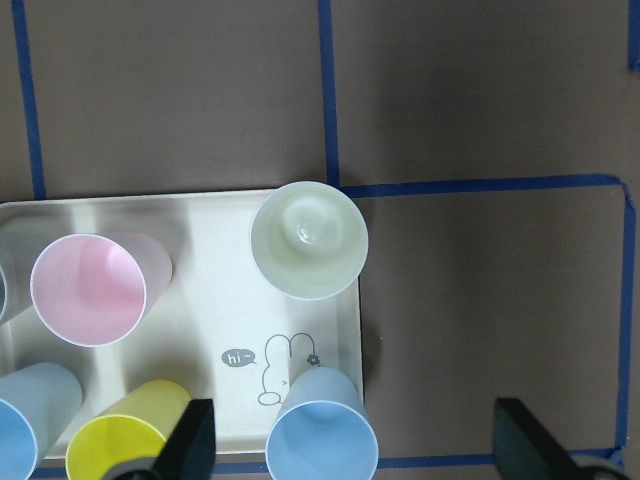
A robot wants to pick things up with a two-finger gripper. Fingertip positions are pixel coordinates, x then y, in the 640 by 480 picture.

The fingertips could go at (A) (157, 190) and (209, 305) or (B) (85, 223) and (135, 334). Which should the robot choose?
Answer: B

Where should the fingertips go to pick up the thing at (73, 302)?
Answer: [[109, 218], [161, 317]]

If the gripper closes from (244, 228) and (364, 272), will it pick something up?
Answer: Yes

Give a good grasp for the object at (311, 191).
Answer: [[246, 221], [371, 252]]

